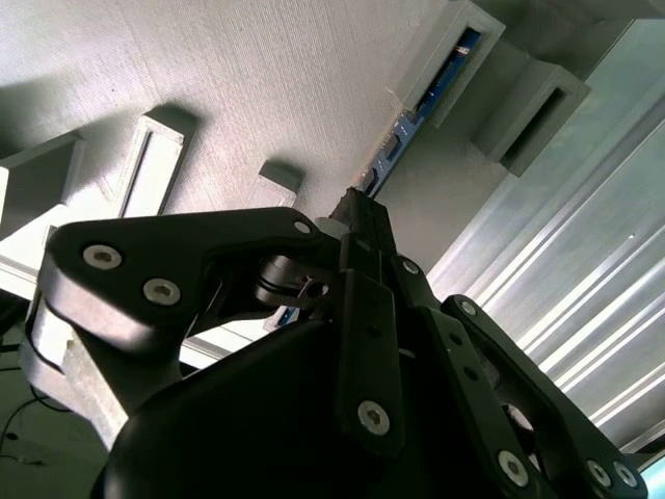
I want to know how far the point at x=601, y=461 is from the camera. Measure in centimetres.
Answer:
The depth is 8.6 centimetres.
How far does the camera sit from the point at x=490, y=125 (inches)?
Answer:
5.9 inches, roughly.
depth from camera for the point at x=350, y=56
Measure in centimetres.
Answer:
Roughly 14.9 centimetres.
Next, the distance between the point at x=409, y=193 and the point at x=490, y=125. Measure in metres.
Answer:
My estimate is 0.042 metres.
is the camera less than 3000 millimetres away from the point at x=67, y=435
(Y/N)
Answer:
Y
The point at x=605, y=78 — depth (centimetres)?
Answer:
Approximately 15.5 centimetres.
